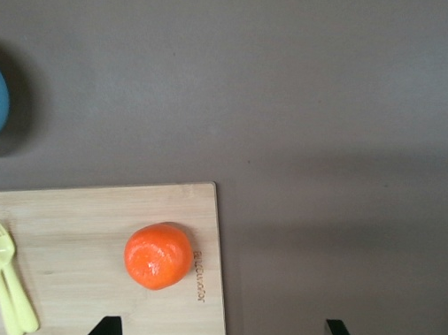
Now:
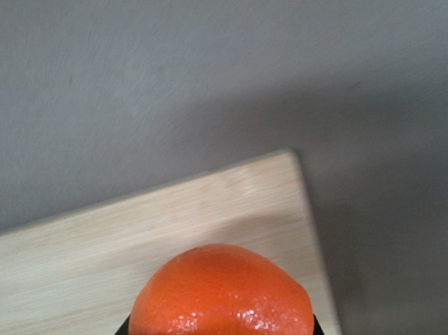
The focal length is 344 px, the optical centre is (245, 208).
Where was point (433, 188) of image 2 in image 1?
[278, 215]
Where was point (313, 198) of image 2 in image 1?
[222, 207]
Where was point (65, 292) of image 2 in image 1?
[95, 222]
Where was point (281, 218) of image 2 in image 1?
[203, 211]
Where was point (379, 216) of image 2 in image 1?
[251, 222]
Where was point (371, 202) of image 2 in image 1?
[248, 215]
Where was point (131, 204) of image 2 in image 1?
[138, 189]
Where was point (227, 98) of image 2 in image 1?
[192, 153]
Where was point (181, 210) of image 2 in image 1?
[159, 197]
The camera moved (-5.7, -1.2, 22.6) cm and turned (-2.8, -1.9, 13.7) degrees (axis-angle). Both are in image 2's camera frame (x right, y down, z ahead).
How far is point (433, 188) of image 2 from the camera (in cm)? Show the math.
Match in image 1: (278, 215)
Lens distortion: small
With the camera's turn undone = (278, 215) rotated by (2.8, 1.9, -13.7) degrees = (288, 189)
Shift in x = 288 − 433 = -145 px
Pixels from centre = 288 − 245 = 43 px
Depth = (focal length × move right − pixels from centre × move ahead) / shift = (344 × (-5.7) − 43 × 22.6) / (-145) = (-1960.8 − 971.8) / (-145) = -2932.6 / (-145) = 20.2 cm
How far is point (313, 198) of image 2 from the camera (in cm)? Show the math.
Match in image 1: (222, 207)
Lens distortion: small
With the camera's turn undone = (222, 207) rotated by (2.8, 1.9, -13.7) degrees = (232, 194)
Shift in x = 232 − 313 = -81 px
Pixels from centre = 232 − 245 = -13 px
Depth = (focal length × move right − pixels from centre × move ahead) / shift = (344 × (-5.7) − (-13) × 22.6) / (-81) = (-1960.8 − (-293.8)) / (-81) = -1667 / (-81) = 20.6 cm
